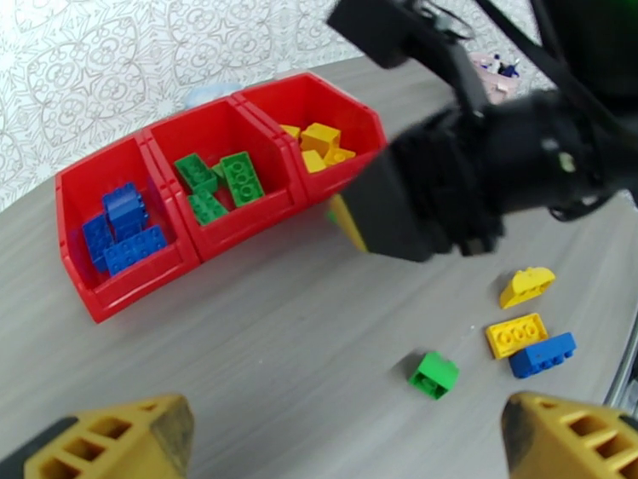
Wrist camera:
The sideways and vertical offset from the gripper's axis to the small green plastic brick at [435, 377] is 7.2cm to the right and 12.2cm down.
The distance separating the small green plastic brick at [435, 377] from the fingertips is 18.9cm.
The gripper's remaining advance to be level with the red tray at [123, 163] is 29.6cm.
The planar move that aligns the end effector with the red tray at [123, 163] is 25.2cm to the left and 1.4cm up.
